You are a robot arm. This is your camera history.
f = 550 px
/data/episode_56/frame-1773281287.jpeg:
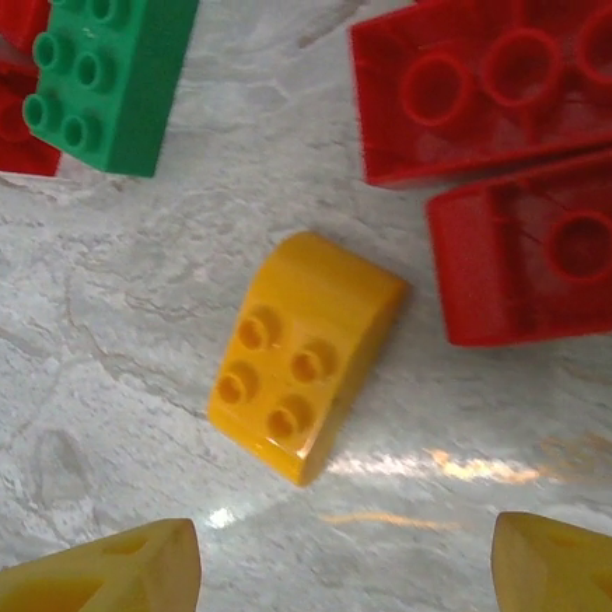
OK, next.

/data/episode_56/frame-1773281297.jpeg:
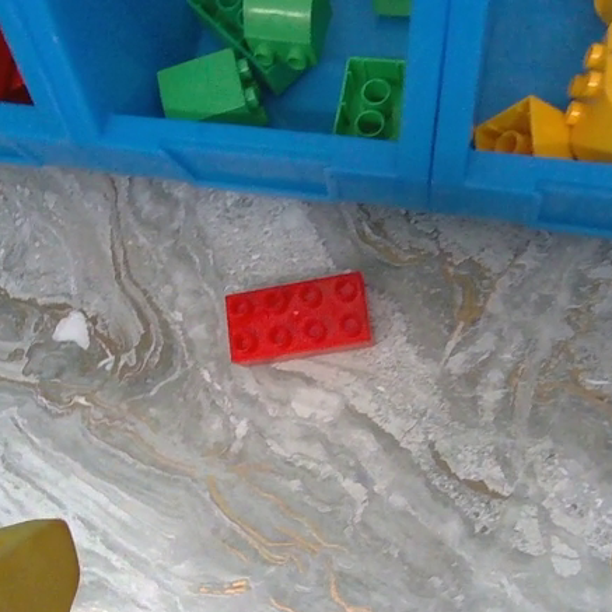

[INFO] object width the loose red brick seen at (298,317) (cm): 3.3
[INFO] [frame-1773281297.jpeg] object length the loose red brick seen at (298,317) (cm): 6.4
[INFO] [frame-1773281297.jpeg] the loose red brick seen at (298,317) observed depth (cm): 24.4
